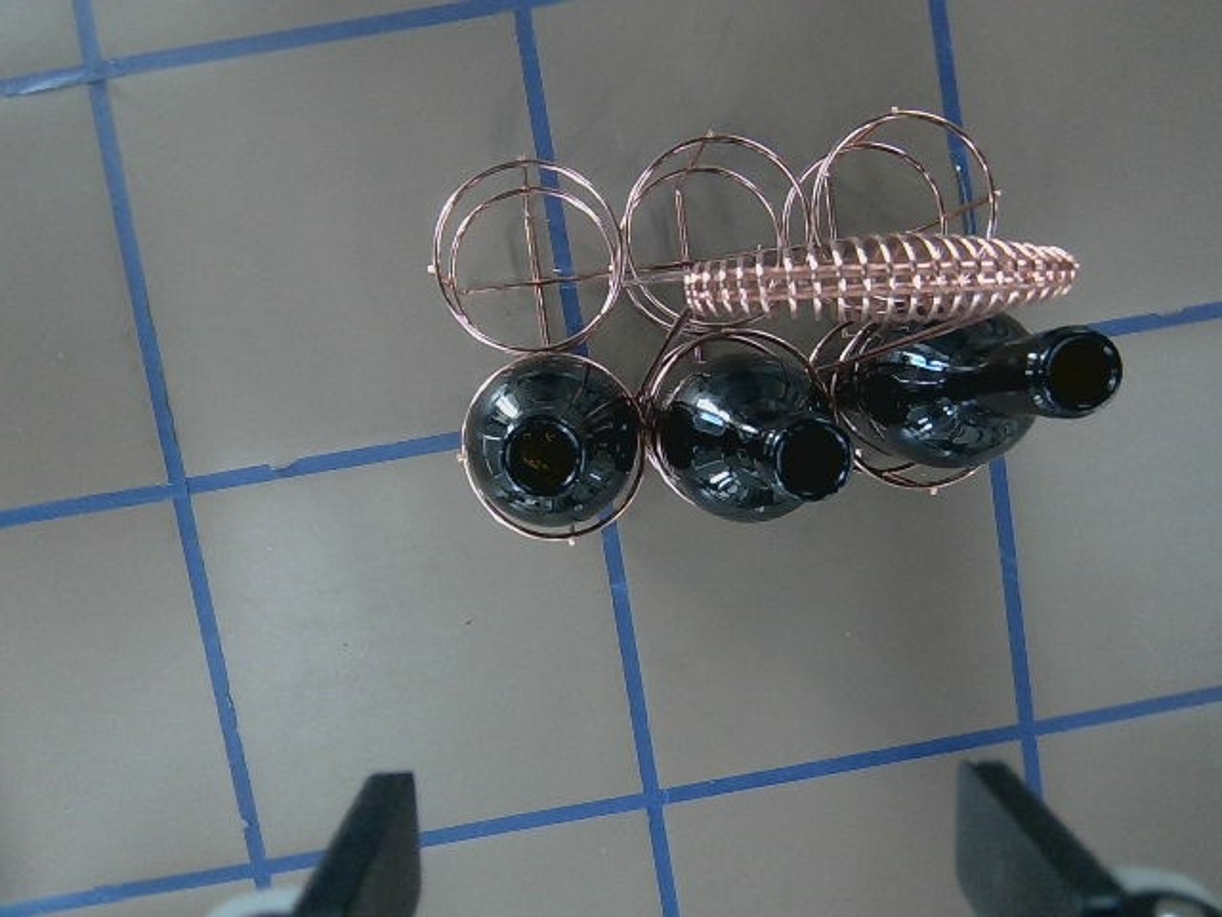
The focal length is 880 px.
Prompt: what depth is the bottles at
In inches, please. No need to be exact. Digits only.
Response: 12

Prompt: Give the depth of the handle relative to the camera. In inches, please. No need to be exact. Digits only.
Response: 8

Prompt: Need the handle's length. In inches, please. No need to be exact. Digits only.
Response: 4

Prompt: Would the handle go between two walls 0.3 in apart?
Response: Nope

